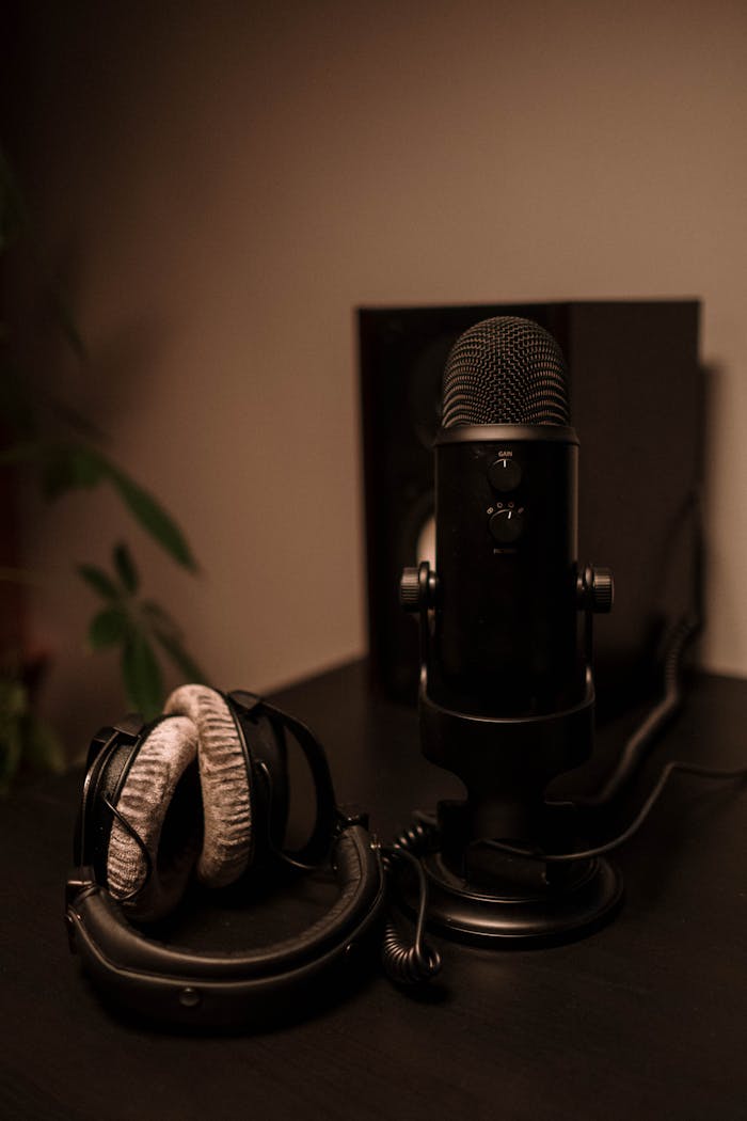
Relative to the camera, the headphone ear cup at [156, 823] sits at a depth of 68.3 centimetres.
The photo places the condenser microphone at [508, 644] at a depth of 71.3 centimetres.
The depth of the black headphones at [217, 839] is 70.3 centimetres.
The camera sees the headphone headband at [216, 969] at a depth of 64.1 centimetres.
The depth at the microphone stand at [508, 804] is 72.4 centimetres.
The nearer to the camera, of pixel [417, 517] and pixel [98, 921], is pixel [98, 921].
